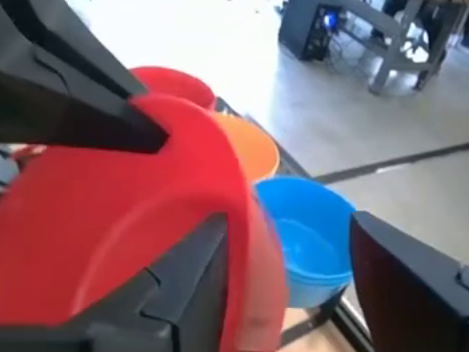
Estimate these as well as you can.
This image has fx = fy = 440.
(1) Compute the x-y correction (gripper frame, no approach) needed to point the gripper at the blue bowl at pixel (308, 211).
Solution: 3.9 cm right, then 13.9 cm down.
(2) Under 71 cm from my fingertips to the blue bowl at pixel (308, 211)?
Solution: Yes.
